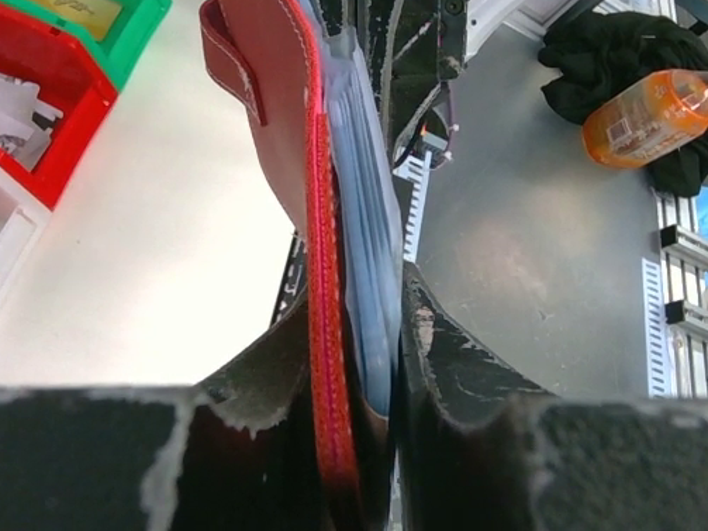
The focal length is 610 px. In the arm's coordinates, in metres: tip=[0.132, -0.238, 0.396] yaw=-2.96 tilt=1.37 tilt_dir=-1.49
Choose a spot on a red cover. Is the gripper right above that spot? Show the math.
Red cover: pixel (263, 40)
Where the gripper would land: (150, 427)
Error right in the picture ≈ -0.037 m (measured in the arm's xy plane; from this camera angle, the point appears right of the landing spot)
Error up in the picture ≈ 0.044 m
Picture right, in the arm's axes = (cos(yaw), sin(yaw)) = (cos(-2.96), sin(-2.96)) = (-0.984, -0.181)
Picture up, in the arm's axes = (-sin(yaw), cos(yaw)) = (0.181, -0.984)
Move = error right × picture right + error up × picture up = -0.037 × (-0.984, -0.181) + 0.044 × (0.181, -0.984) = (0.044, -0.037) m
Target = tip + move = (0.132, -0.238) + (0.044, -0.037) = (0.176, -0.275) m
Length of the move = √(0.044² + (-0.037)²) = 0.057 m
Lined up (within 0.02 m)? 0.057 ≥ 0.02, so no
